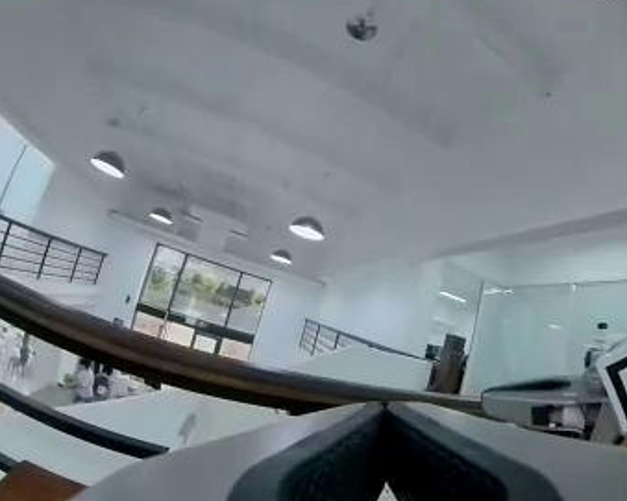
From the lens, point <415, 213> is about 359 centimeters away.
Point <498, 87> has a depth from the camera of 220 centimeters.
Along the optical axis, point <431, 176> is offset behind point <415, 359> by 114 centimeters.
Out of point <311, 43> and point <198, 287>, the one further from the camera is point <198, 287>.
distance from point <198, 287> to point <147, 230> is roughly 195 centimeters
distance from point <498, 87> to point <431, 176> is roughly 146 centimeters
From where the picture was taken, point <147, 230> is about 671 centimeters away.
Point <415, 213> and point <311, 43> are 240 centimeters apart.
